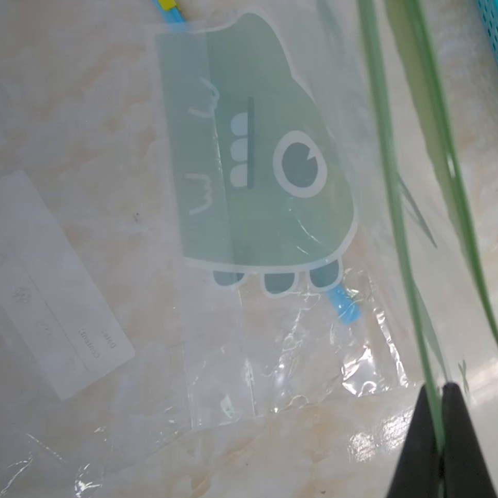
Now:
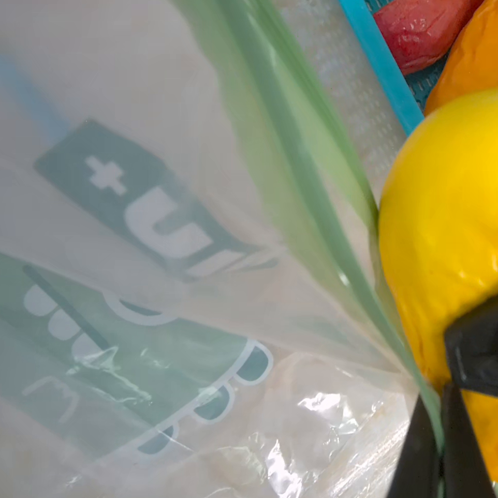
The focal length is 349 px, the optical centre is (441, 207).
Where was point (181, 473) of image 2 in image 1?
[282, 405]
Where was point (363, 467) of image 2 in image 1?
hidden
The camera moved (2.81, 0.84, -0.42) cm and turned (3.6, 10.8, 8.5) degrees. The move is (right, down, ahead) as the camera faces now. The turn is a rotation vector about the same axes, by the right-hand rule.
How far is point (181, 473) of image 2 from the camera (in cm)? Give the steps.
Same point in image 1: (282, 405)
Lens distortion: small, but non-square pixels can throw off triangulation
Estimated depth ≈ 21.7 cm
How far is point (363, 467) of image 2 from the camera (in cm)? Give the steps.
Same point in image 1: hidden, so can't triangulate
Estimated depth ≈ 25.1 cm
